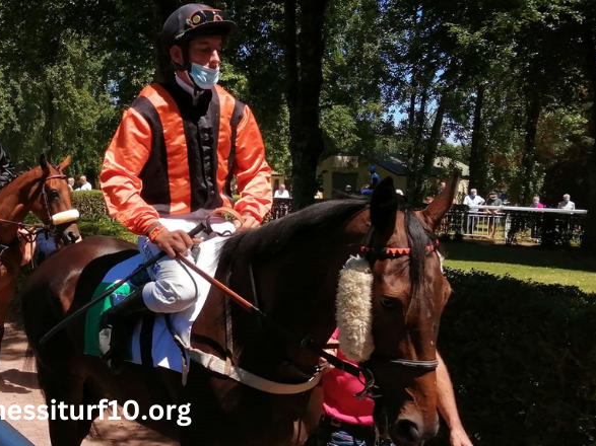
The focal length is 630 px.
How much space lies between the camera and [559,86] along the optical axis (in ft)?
55.0

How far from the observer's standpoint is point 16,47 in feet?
41.0

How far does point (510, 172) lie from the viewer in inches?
1306

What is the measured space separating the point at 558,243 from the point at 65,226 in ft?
55.3

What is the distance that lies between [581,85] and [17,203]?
15.9 m

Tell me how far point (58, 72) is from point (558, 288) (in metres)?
29.3

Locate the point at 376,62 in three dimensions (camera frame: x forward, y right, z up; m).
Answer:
(27.24, 3.34, 6.89)

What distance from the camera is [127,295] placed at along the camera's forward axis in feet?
9.50

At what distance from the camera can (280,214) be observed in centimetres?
2116

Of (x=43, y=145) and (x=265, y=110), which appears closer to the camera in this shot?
(x=265, y=110)

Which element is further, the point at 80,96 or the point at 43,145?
the point at 43,145

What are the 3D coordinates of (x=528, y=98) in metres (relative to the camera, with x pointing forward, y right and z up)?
(17.78, 6.38, 3.45)

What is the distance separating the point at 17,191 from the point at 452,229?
17188 millimetres

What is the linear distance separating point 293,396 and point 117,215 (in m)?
1.06

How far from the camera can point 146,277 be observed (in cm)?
288

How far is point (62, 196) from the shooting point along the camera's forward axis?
6771 mm

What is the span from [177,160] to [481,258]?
545 inches

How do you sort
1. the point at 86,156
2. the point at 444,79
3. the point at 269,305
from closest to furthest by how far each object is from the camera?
the point at 269,305 < the point at 444,79 < the point at 86,156

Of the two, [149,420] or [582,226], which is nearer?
[149,420]

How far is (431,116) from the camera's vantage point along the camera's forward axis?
36.2 meters

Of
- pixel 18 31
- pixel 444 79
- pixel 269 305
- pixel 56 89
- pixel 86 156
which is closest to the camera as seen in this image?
pixel 269 305

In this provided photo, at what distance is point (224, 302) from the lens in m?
2.62

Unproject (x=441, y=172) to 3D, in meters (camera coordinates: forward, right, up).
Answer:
(33.85, 7.58, 2.66)
